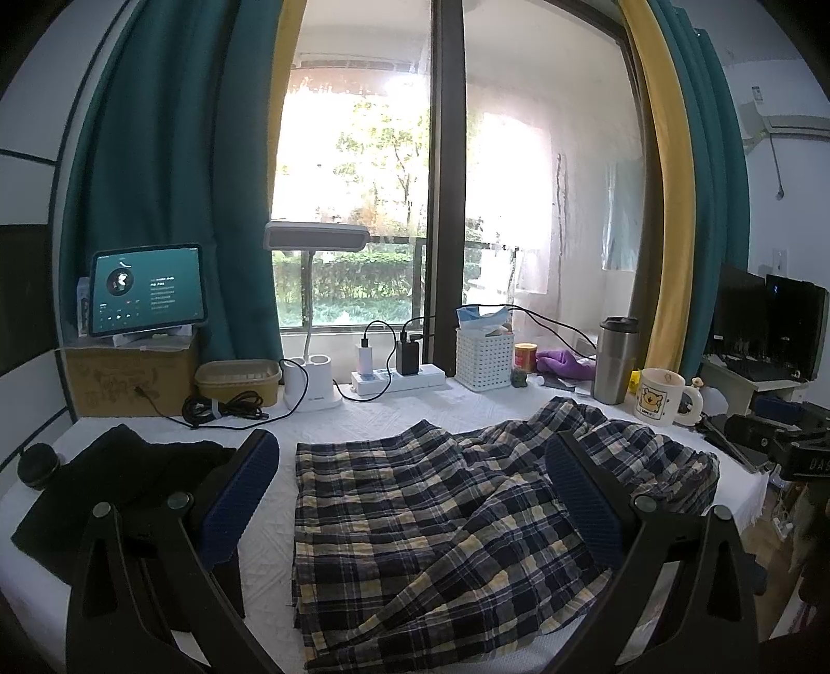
<question>Give your best guess for how wide the white perforated basket is. [inches] No need to be exact. Digits only.</question>
<answer>5</answer>
<question>Is the tan container at pixel column 220, row 380 nearer to the camera than the cardboard box, or the other way round?</question>
<answer>cardboard box</answer>
<question>Depth reading at the white perforated basket, in inches? No need to be exact. Digits only.</question>
<answer>24</answer>
